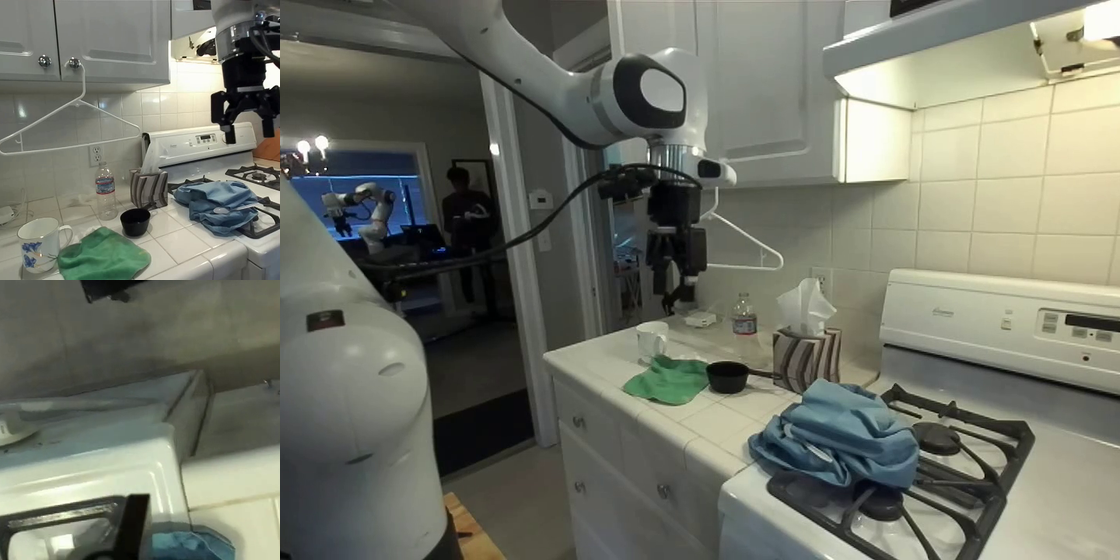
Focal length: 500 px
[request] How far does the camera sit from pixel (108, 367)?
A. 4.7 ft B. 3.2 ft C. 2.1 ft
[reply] A
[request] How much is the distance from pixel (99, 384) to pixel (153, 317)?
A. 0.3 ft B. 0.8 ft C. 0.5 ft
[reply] B
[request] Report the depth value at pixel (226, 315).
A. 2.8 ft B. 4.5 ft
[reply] B
